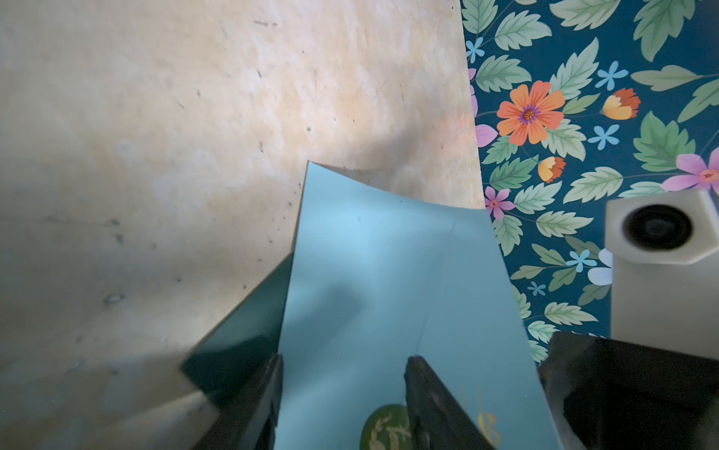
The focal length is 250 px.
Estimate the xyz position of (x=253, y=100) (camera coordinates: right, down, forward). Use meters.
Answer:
(-0.035, -0.044, 0.094)

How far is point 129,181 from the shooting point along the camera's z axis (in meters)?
0.07

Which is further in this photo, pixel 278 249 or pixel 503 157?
pixel 503 157

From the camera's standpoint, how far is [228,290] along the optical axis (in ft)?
0.27

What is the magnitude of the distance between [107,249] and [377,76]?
160mm

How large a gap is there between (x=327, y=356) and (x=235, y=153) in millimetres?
83

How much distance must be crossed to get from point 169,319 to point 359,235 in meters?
0.08

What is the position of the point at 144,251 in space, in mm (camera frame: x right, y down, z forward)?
(-55, 6, 67)

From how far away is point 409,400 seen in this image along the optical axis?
0.08 meters

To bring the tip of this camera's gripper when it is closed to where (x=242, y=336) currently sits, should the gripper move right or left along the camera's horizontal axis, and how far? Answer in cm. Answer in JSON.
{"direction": "left", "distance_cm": 3.6}

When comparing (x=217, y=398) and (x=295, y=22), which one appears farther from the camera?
(x=295, y=22)

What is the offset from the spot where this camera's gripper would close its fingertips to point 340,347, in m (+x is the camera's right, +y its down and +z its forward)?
(-0.003, 0.000, 0.016)

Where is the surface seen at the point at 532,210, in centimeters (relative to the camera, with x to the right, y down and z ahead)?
(32.3, -2.6, 43.9)

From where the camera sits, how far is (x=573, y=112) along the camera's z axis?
37.0 cm

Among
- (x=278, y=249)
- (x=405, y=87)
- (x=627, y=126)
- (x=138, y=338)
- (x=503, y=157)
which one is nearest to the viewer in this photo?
(x=138, y=338)

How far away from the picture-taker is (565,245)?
1.396 feet

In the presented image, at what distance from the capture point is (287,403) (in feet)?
0.29

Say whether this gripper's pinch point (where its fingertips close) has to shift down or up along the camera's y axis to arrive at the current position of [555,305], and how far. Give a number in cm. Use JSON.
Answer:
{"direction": "down", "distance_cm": 8.7}

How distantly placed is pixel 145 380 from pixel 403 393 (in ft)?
0.37

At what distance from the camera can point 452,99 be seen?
0.28 meters

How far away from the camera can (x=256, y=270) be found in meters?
0.09

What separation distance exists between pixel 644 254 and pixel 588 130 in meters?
0.37

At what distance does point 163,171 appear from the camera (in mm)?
71

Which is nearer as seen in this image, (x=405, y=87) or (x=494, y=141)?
(x=405, y=87)

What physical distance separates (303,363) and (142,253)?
0.06m

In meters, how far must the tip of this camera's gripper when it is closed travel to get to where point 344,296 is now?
0.03

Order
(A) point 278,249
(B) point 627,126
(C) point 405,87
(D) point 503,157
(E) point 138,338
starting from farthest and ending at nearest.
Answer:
(D) point 503,157
(B) point 627,126
(C) point 405,87
(A) point 278,249
(E) point 138,338
